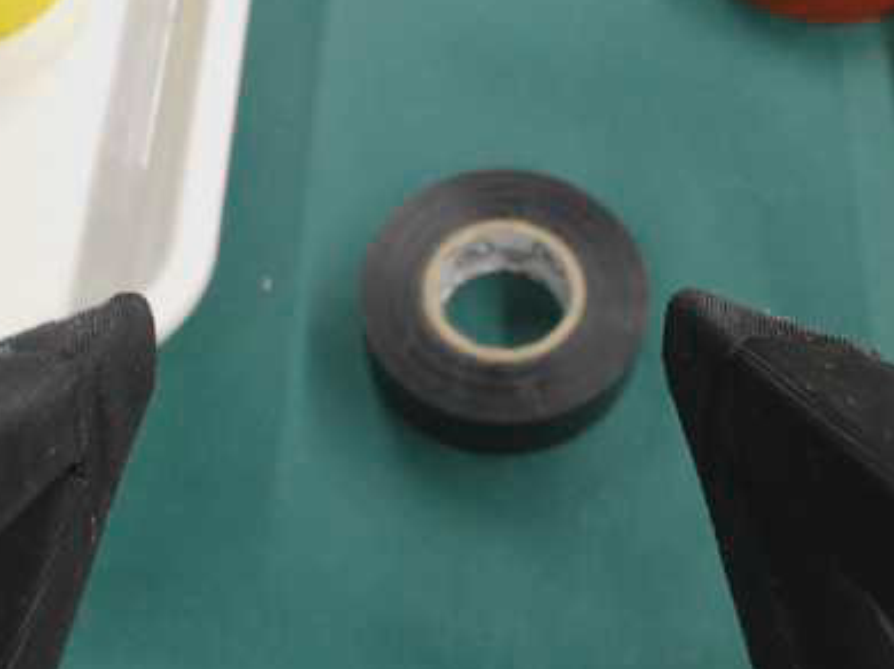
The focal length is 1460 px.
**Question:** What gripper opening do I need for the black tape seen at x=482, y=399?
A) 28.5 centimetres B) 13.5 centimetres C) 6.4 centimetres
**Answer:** C

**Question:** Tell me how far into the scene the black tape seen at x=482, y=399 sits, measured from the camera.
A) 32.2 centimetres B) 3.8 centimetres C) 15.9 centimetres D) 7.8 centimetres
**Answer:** A

